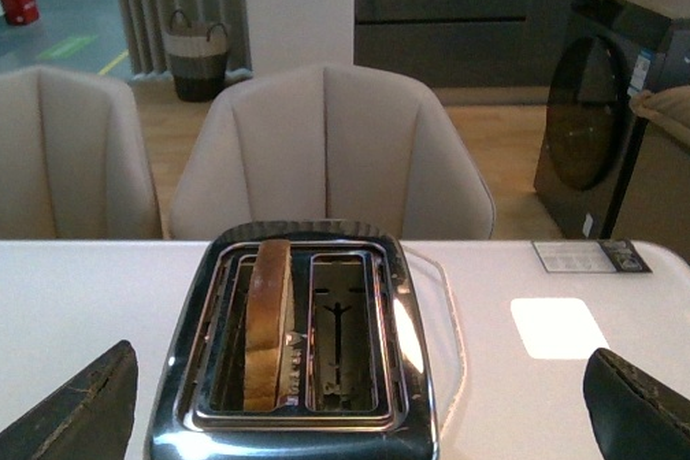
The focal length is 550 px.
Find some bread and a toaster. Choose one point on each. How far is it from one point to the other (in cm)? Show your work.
Bread: at (271, 318), depth ≈ 30.1 cm
Toaster: at (289, 456), depth ≈ 26.4 cm
Offset in the image plane ≈ 6.3 cm
Depth offset = 30.1 - 26.4 = 3.7 cm
Total distance = √(offset in the image plane² + depth offset²) = √(6.3² + 3.7²) = 7.3 cm
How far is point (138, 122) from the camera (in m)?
0.910
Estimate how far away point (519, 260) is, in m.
0.723
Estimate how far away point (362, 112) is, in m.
0.896
